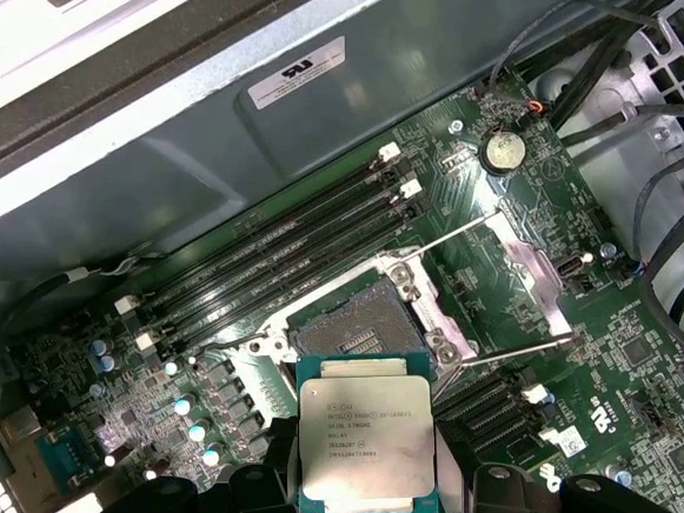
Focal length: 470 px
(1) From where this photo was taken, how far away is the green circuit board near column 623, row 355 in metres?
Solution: 0.237 meters
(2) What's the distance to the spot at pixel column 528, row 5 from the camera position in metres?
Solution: 0.180 meters
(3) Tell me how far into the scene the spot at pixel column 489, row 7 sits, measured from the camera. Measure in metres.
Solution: 0.161 meters
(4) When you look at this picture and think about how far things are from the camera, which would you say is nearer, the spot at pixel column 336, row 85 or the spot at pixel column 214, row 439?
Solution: the spot at pixel column 336, row 85
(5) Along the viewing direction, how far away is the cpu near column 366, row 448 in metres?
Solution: 0.148 meters
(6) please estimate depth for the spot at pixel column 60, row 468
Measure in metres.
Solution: 0.227 meters
